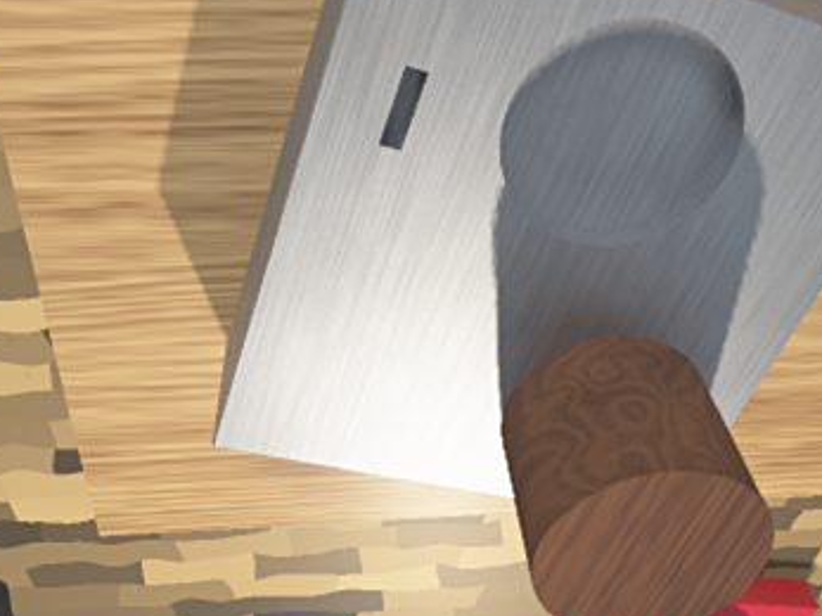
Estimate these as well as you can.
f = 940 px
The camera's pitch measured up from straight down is 36 deg.
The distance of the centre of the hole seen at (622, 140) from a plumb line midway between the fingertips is 1.8 inches.
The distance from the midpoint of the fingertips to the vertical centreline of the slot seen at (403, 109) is 0.7 inches.
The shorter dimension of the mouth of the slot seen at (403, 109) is 0.2 inches.
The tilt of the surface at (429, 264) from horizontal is 0 deg.
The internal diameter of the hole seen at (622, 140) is 2.0 inches.
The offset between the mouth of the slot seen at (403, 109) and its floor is 0.3 inches.
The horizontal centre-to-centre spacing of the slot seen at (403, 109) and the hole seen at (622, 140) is 1.8 inches.
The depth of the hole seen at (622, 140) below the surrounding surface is 0.3 inches.
